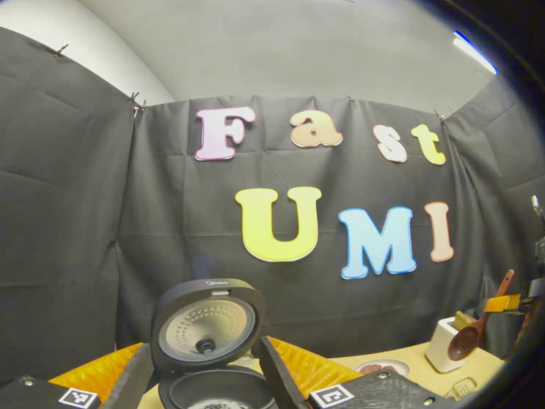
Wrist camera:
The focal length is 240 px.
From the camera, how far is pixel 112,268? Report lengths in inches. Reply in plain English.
The range from the camera to pixel 112,268 is 32.5 in.
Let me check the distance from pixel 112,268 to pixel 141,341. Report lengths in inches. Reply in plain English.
Measured point to point, pixel 112,268 and pixel 141,341 are 16.2 in apart.
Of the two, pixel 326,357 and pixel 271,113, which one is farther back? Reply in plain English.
In this photo, of pixel 326,357 and pixel 271,113, the more distant one is pixel 271,113.
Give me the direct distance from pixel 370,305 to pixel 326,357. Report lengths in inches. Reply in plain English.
Measured point to point, pixel 370,305 and pixel 326,357 are 11.8 in apart.
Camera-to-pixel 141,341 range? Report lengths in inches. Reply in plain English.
In this image, the depth of pixel 141,341 is roughly 29.1 in.
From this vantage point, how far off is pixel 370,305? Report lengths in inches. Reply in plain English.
In this image, the depth of pixel 370,305 is roughly 33.3 in.
